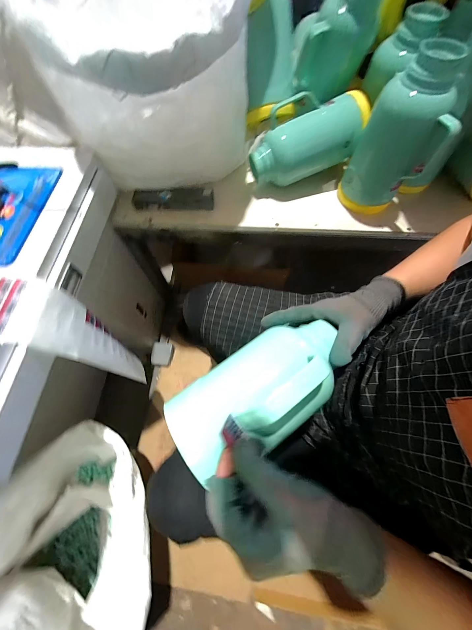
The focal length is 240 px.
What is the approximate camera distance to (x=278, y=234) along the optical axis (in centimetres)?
58.7

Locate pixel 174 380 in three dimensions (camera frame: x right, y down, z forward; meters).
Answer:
(-0.217, 0.231, 0.835)

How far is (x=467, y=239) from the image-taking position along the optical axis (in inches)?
13.61

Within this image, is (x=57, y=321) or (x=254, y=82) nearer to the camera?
(x=57, y=321)

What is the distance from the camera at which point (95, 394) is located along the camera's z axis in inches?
26.44

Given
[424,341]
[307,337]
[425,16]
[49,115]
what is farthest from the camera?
[49,115]

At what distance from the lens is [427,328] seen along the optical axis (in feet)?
0.827

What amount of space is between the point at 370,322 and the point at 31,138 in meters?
1.003

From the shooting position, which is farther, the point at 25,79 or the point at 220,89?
the point at 25,79

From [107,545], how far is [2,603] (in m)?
0.207

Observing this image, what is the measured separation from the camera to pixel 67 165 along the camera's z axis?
50.4 cm

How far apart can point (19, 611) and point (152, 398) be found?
1.594 ft

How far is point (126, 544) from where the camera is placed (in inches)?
20.05

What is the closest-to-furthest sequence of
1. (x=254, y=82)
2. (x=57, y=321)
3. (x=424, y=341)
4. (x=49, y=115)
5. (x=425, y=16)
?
(x=424, y=341) < (x=57, y=321) < (x=425, y=16) < (x=49, y=115) < (x=254, y=82)

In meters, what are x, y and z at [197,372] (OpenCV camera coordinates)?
(-0.140, 0.211, 0.869)

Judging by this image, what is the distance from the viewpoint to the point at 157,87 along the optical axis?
0.364 m

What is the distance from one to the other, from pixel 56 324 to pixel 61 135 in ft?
2.199

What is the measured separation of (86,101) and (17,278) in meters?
0.302

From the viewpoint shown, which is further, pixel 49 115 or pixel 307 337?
pixel 49 115

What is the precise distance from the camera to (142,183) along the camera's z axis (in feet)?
1.829

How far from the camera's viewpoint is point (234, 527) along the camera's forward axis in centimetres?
18.6

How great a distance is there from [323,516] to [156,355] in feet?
2.517

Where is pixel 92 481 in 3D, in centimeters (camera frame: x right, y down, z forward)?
(-40.4, 46.8, 66.7)
